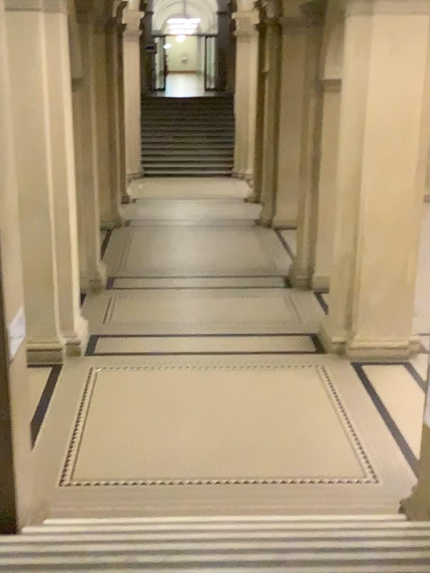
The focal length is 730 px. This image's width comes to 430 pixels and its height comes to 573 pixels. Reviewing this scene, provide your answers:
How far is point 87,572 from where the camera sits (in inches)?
139

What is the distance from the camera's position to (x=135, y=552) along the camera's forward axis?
396 cm

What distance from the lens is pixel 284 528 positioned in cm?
460

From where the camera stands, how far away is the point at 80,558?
3.79m

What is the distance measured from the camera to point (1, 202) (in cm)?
440

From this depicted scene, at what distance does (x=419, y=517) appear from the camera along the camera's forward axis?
16.2 ft

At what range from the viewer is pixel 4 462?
15.7ft

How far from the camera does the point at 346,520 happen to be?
15.8 ft

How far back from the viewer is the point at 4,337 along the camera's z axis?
4639 millimetres
